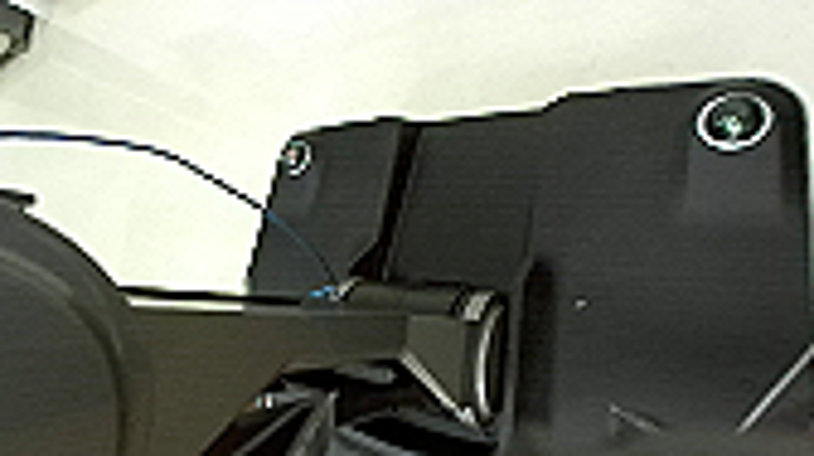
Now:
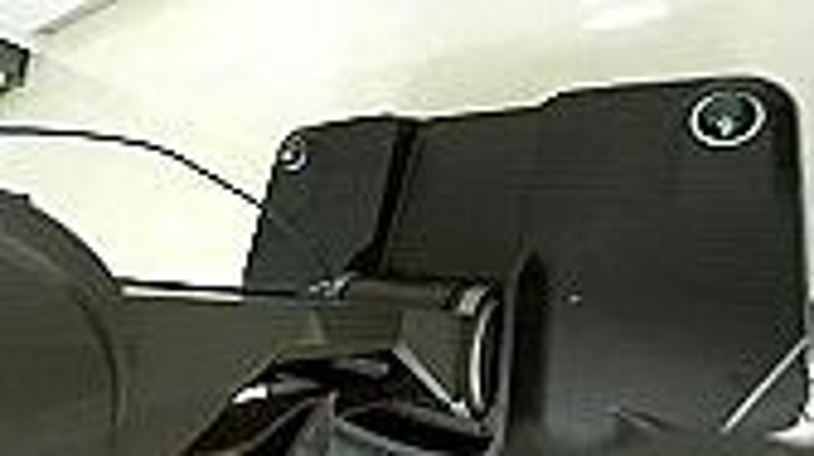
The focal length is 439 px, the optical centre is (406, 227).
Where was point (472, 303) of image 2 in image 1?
[477, 308]
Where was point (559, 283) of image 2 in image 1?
[565, 288]
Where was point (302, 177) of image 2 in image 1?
[304, 181]
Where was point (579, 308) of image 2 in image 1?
[585, 312]
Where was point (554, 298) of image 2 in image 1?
[560, 303]
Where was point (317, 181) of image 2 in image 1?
[319, 186]
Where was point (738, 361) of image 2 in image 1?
[748, 367]
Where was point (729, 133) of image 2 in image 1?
[736, 138]
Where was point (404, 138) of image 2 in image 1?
[409, 139]
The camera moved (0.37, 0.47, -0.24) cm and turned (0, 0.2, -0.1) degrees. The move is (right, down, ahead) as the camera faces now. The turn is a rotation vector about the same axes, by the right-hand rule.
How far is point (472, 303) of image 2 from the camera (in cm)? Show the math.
Same point in image 1: (477, 308)
Lens distortion: small
With the camera's turn undone = (477, 308) rotated by (0, -0.2, 0.1) degrees = (475, 308)
Shift in y = 308 − 303 = 5 px, too small to triangulate
Depth ≈ 38.9 cm
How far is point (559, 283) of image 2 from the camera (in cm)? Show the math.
Same point in image 1: (565, 288)
Lens distortion: small
With the camera's turn undone = (565, 288) rotated by (0, -0.2, 0.1) degrees = (563, 288)
Shift in y = 288 − 283 = 5 px, too small to triangulate
Depth ≈ 42.9 cm
